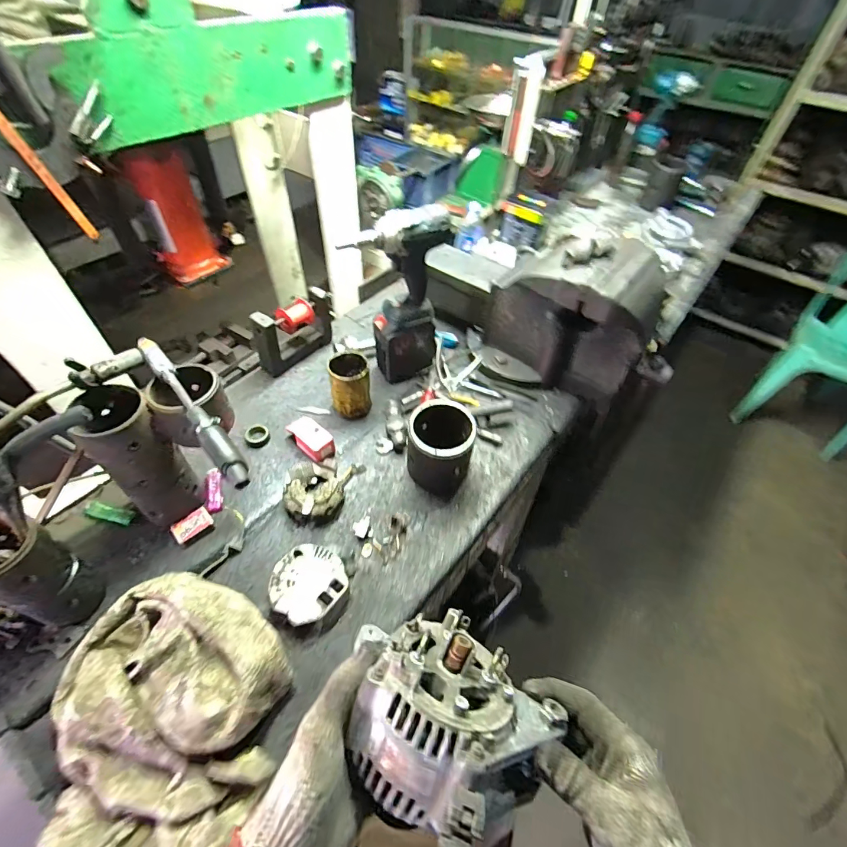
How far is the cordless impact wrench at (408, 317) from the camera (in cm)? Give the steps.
Edges: (395, 209), (395, 383)
Actual size across the view ≈ 32.9 cm
Apparent size = 383 - 209 = 174 px
Focal length ≈ 420 px
Depth = focal length · actual size / apparent size = 420 · 32.9 / 174 = 79.4 cm
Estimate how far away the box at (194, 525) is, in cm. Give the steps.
Edges: (173, 538), (211, 514)
Actual size across the view ≈ 7.1 cm
Apparent size = √((211 - 173)² + (538 - 514)²) = 45 px
Depth = focal length · actual size / apparent size = 420 · 7.1 / 45 = 66.3 cm
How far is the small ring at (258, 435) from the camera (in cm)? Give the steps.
Edges: (243, 436), (270, 436)
Actual size across the view ≈ 5.0 cm
Apparent size = 270 - 243 = 27 px
Depth = focal length · actual size / apparent size = 420 · 5.0 / 27 = 77.8 cm
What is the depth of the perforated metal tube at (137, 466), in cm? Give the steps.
Edges: (87, 390), (178, 522)
Actual size across the view ≈ 22.7 cm
Apparent size = √((178 - 87)² + (522 - 390)²) = 160 px
Depth = focal length · actual size / apparent size = 420 · 22.7 / 160 = 59.6 cm
